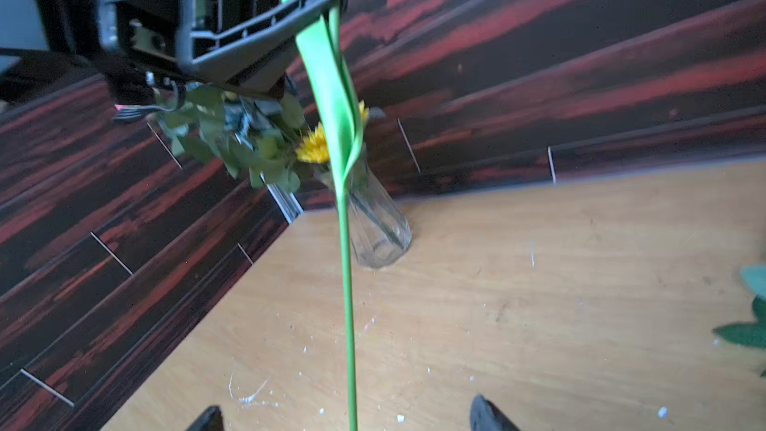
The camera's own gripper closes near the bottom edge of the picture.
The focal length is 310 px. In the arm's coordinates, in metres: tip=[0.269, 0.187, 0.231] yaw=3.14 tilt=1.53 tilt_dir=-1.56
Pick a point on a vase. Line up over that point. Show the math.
Vase: pixel (381, 240)
Where the gripper would land: below the picture
Offset right in the picture ≈ -0.015 m
Offset up in the picture ≈ 0.393 m
Picture right, in the arm's axes = (cos(yaw), sin(yaw)) = (cos(3.14), sin(3.14)) = (-1.000, 0.002)
Picture up, in the arm's axes = (-sin(yaw), cos(yaw)) = (-0.002, -1.000)
Move = offset right × picture right + offset up × picture up = -0.015 × (-1.000, 0.002) + 0.393 × (-0.002, -1.000) = (0.014, -0.393) m
Goal = tip + move = (0.269, 0.187) + (0.014, -0.393) = (0.283, -0.206) m
Distance to move = √(0.014² + (-0.393)²) = 0.393 m
Lined up before moving (within 0.02 m)? 0.393 ≥ 0.02, so no
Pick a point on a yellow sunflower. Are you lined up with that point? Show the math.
Yellow sunflower: pixel (313, 146)
Where the gripper would land: below the picture
Offset right in the picture ≈ -0.046 m
Offset up in the picture ≈ 0.398 m
Picture right, in the arm's axes = (cos(yaw), sin(yaw)) = (cos(3.14), sin(3.14)) = (-1.000, 0.002)
Picture up, in the arm's axes = (-sin(yaw), cos(yaw)) = (-0.002, -1.000)
Move = offset right × picture right + offset up × picture up = -0.046 × (-1.000, 0.002) + 0.398 × (-0.002, -1.000) = (0.045, -0.398) m
Goal = tip + move = (0.269, 0.187) + (0.045, -0.398) = (0.314, -0.211) m
Distance to move = √(0.045² + (-0.398)²) = 0.401 m
Lined up (within 0.02 m)? 0.401 ≥ 0.02, so no
